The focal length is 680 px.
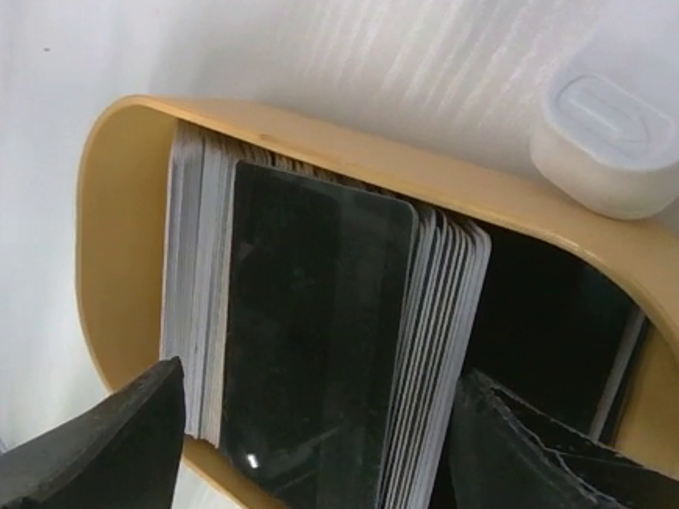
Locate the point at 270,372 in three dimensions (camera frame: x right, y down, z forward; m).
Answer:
(-0.017, 0.030, 0.167)

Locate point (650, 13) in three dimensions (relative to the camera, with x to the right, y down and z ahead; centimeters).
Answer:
(5.4, -4.1, 12.0)

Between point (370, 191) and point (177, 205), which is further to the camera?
point (177, 205)

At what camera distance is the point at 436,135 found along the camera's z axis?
0.174 m

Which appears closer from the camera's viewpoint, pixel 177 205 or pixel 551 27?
pixel 551 27

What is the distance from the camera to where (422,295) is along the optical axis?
13.6 centimetres

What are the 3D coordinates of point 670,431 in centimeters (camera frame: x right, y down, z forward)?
(6.5, 3.5, 13.1)

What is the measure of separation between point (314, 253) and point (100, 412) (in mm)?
61

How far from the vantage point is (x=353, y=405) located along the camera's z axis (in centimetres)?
15.1

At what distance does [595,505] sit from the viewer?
7.1 centimetres

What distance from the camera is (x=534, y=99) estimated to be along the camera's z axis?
15.6 cm

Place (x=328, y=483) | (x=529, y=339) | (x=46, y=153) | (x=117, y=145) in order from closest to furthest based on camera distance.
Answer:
1. (x=529, y=339)
2. (x=328, y=483)
3. (x=117, y=145)
4. (x=46, y=153)

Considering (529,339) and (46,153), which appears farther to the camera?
(46,153)

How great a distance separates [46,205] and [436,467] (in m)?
0.251

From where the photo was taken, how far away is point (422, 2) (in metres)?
0.171

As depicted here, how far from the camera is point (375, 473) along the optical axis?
0.150m

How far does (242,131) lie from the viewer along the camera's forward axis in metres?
0.156

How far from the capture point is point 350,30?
0.187 metres

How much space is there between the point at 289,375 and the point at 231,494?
1.78 inches

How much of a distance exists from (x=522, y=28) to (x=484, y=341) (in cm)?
7.1

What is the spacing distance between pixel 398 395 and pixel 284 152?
0.192ft

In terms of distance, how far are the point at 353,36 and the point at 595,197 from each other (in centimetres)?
9.1

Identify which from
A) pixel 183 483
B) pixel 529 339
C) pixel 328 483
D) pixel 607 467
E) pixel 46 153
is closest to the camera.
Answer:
pixel 607 467
